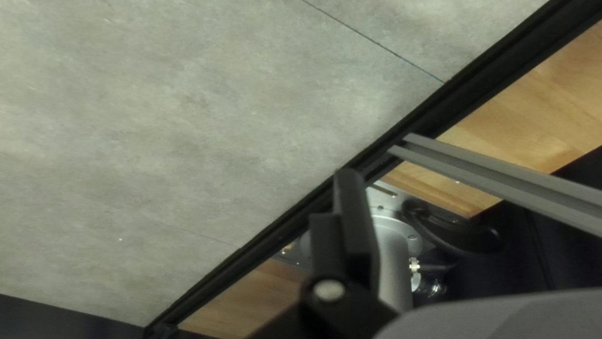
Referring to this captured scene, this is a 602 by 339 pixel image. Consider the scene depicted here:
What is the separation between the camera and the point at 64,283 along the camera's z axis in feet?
2.295

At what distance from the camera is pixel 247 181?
18.90 inches

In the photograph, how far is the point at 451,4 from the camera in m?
0.313

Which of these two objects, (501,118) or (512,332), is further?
(501,118)

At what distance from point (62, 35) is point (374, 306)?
12.91 inches

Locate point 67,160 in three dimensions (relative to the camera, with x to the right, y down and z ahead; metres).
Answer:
(-0.204, -0.008, 0.473)

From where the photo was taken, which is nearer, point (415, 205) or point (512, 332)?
point (512, 332)

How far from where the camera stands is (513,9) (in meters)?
0.312

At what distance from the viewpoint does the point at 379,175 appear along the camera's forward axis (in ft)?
1.445

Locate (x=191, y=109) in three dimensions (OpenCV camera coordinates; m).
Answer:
(-0.082, -0.045, 0.407)

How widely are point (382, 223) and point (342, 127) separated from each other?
142 millimetres

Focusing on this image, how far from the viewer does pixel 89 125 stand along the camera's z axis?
431 millimetres

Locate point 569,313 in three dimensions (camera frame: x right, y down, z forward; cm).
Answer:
(4.0, 2.1, 7.7)

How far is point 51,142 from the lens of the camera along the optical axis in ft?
1.485

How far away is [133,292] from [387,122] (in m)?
0.467

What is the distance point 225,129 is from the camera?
42.4cm

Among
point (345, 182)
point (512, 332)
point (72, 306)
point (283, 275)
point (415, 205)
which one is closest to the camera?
point (512, 332)

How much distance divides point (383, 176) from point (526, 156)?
0.123 meters

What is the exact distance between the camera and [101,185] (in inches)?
19.82

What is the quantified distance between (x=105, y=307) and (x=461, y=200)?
0.526 m

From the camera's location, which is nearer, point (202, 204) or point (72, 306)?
point (202, 204)

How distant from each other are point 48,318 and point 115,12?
1.933ft

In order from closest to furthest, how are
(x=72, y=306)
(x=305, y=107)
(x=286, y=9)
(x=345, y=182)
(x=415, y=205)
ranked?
1. (x=345, y=182)
2. (x=286, y=9)
3. (x=305, y=107)
4. (x=415, y=205)
5. (x=72, y=306)
